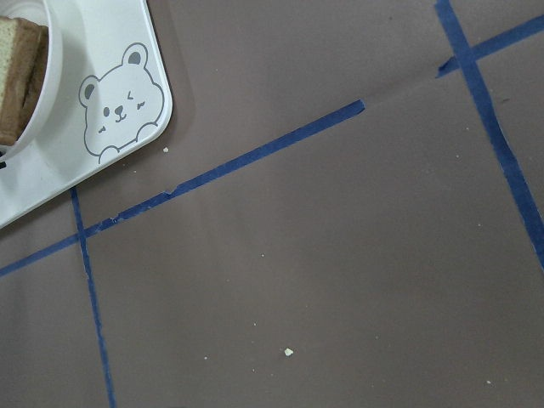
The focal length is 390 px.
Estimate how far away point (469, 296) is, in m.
0.255
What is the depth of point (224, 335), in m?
0.337
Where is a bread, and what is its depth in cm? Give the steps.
Pixel: (23, 40)
Opposite edges: (24, 19), (24, 127)
Apparent size = 127 - 19 = 108 px
Actual size ≈ 11.1 cm
Distance = focal length × actual size / apparent size = 390 × 11.1 / 108 = 40.1 cm
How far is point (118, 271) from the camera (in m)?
0.398
